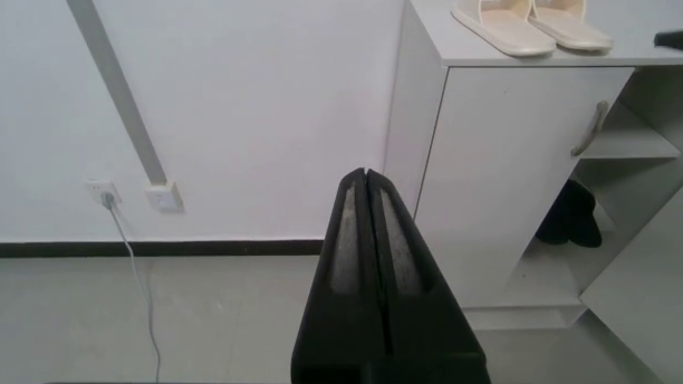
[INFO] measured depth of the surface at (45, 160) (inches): 35.1
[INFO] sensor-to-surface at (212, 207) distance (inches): 40.8
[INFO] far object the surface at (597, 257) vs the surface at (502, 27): surface at (597, 257)
